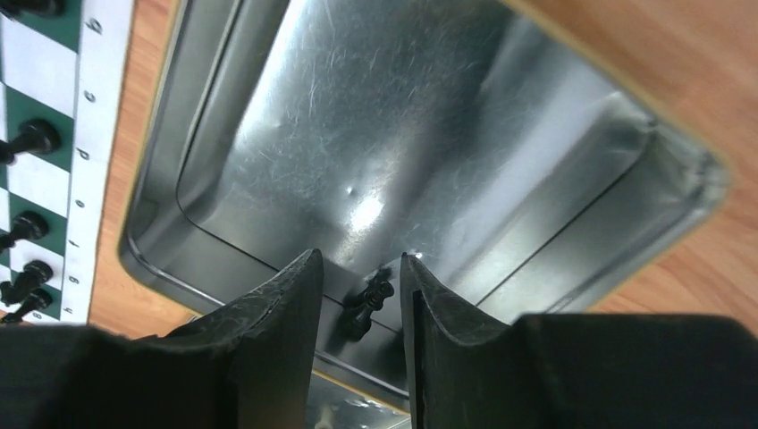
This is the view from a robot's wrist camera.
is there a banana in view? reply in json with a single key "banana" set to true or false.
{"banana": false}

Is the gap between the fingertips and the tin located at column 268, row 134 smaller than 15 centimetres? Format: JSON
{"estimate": true}

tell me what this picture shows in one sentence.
a black gripper is over a shiny metal tray with a small dark chess piece in it, next to a green and white chessboard with black pieces on a wooden surface.

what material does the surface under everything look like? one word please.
wood

